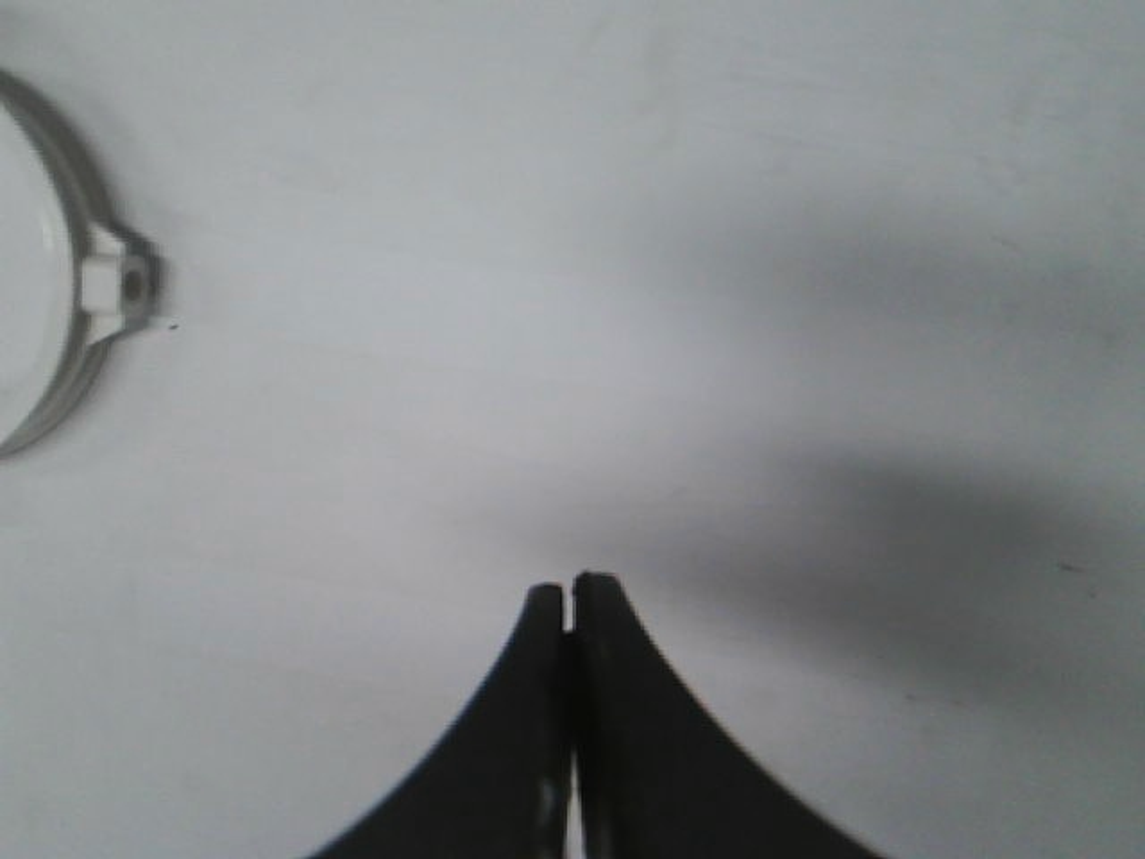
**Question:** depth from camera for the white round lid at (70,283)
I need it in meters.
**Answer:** 0.247

